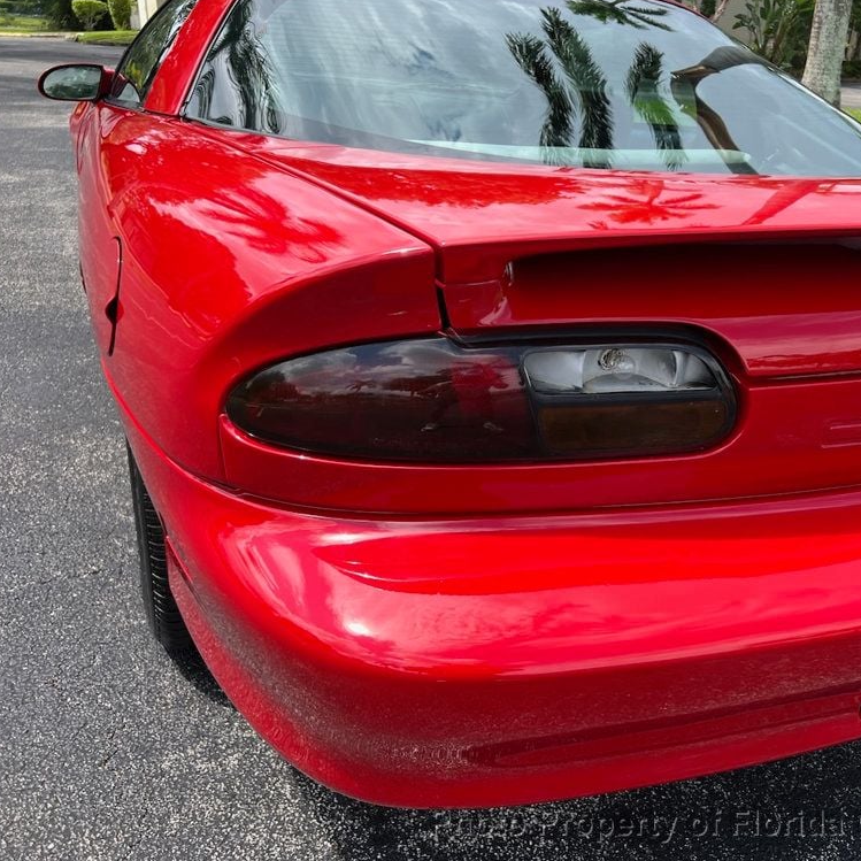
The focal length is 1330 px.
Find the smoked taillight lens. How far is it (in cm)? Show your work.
Position in the image: (487, 401)
Opposite edges: (225, 408), (731, 401)
Size in the image = √((731 - 225)² + (408 - 401)²) = 506 px
Real size ≈ 46.2 cm
Depth = focal length × real size / size in the image = 1330 × 46.2 / 506 = 121.4 cm
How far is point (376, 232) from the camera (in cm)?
118.7
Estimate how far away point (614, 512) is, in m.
1.255
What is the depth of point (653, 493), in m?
1.263
